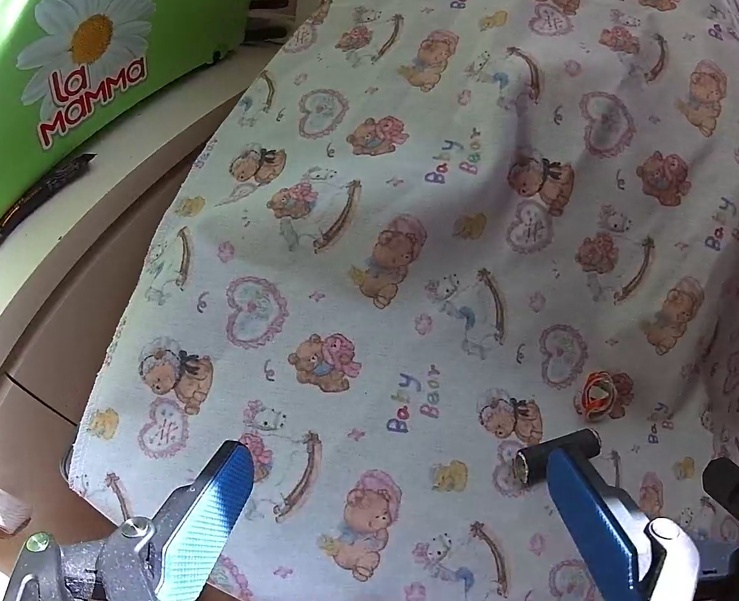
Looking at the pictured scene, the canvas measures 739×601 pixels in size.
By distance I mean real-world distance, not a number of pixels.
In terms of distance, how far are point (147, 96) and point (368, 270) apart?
0.268 meters

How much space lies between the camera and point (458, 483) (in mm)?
161

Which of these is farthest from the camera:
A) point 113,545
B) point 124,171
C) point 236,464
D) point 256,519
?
point 124,171

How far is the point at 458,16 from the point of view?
191 millimetres

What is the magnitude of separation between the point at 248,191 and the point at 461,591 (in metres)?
0.225

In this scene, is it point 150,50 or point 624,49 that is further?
point 150,50

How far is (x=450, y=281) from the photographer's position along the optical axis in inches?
7.96

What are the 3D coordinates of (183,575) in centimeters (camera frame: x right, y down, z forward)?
(-4.2, 5.8, 6.2)

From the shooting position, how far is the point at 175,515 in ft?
0.239

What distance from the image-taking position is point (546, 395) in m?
0.194

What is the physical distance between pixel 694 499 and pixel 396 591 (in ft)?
0.651

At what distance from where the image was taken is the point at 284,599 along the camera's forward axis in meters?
0.121

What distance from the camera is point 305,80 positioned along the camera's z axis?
0.726 feet

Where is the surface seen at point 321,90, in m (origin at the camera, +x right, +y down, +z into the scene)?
(-0.031, -0.130, 0.217)

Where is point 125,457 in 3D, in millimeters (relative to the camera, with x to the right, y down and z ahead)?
(-112, 67, 142)

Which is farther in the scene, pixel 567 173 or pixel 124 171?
pixel 124 171

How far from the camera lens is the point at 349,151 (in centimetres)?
20.6

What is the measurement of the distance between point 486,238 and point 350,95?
11.7 cm

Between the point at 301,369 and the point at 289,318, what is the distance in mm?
26

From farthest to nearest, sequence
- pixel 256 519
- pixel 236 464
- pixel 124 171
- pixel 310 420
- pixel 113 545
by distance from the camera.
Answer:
1. pixel 124 171
2. pixel 310 420
3. pixel 256 519
4. pixel 236 464
5. pixel 113 545

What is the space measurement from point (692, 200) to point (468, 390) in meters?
0.165

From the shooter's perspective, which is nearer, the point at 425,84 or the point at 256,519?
the point at 256,519

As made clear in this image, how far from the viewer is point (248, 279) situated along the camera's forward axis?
0.631ft
